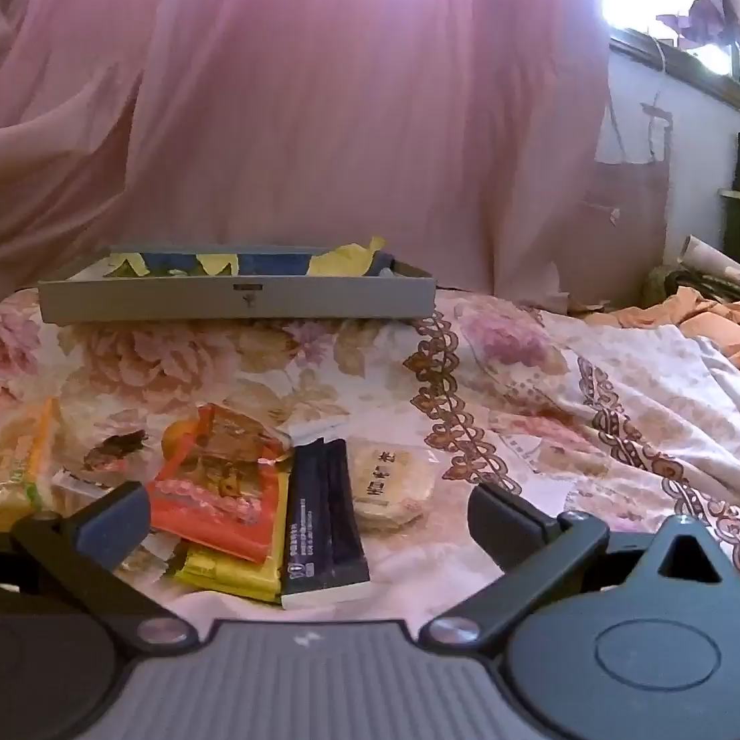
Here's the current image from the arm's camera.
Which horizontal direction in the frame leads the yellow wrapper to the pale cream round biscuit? right
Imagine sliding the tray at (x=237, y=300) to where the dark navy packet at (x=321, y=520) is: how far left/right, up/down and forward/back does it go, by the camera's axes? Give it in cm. 6.5 centimeters to the right, then 14.0 centimeters down, then 12.9 centimeters back
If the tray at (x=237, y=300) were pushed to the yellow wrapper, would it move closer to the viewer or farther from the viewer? closer
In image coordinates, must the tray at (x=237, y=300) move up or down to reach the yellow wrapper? down
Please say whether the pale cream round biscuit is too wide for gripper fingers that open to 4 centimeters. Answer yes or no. yes
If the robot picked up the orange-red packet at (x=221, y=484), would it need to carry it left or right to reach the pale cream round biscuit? right
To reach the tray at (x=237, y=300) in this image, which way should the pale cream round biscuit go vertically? up
